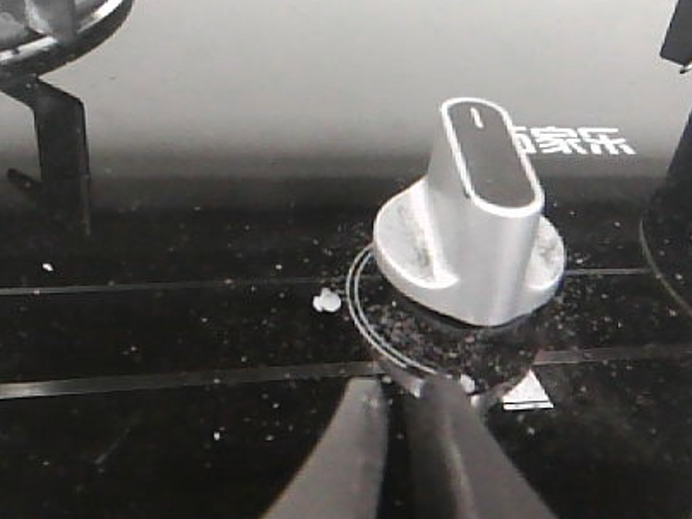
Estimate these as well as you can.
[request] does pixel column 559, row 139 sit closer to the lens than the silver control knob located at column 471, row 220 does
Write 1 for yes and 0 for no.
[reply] 0
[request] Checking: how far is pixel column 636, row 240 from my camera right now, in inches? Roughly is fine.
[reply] 9 in
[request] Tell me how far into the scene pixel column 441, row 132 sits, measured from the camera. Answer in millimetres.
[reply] 183 mm
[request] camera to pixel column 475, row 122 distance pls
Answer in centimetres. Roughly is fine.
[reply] 18 cm
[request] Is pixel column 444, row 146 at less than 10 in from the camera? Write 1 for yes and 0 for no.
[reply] 1
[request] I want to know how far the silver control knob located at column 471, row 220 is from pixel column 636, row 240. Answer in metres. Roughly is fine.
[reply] 0.08 m
